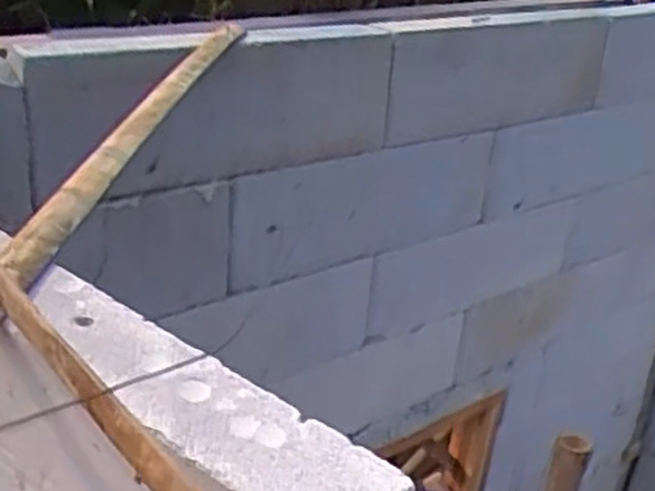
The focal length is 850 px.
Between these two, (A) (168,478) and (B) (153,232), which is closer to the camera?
(A) (168,478)

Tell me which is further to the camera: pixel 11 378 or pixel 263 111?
pixel 263 111

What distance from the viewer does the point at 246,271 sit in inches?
59.66

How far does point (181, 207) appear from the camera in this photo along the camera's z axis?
4.403 ft

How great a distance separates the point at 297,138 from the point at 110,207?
1.109ft

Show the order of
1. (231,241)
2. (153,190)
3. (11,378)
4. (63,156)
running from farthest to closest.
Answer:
(231,241), (153,190), (63,156), (11,378)

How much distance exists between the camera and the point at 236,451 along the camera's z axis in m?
0.474

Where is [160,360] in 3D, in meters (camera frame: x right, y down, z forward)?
(-0.108, 0.074, 0.551)

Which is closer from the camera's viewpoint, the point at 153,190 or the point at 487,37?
the point at 153,190

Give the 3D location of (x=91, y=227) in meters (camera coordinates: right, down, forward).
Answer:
(-0.359, -0.028, 1.307)

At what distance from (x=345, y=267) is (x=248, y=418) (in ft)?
3.814

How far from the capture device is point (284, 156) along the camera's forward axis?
4.703 feet

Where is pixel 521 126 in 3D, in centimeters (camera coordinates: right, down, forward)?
(42.3, -25.8, 183.8)

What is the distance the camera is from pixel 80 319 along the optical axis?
0.589 m

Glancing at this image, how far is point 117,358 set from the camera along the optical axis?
55.2cm

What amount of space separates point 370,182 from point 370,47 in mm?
269

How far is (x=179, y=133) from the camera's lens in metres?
1.298

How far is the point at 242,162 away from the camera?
1.387 meters

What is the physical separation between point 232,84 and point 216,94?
0.103ft

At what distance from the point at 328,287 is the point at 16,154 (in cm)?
69.1

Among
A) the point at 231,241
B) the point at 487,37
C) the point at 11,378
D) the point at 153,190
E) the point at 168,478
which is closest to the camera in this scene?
the point at 168,478

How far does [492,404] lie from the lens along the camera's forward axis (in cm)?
226.6

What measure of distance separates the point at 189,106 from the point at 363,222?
0.478 m
